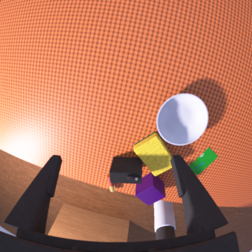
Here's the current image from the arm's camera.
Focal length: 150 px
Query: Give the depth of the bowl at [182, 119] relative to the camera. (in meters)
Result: Maybe 0.360 m.
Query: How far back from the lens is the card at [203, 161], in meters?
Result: 0.406 m.
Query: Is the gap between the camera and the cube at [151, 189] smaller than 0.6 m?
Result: yes
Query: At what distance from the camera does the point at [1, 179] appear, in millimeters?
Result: That's 1680 mm.
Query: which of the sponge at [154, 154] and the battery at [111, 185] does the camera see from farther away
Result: The battery is the more distant one.
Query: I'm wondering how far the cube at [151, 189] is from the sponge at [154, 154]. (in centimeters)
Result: 9.9 cm
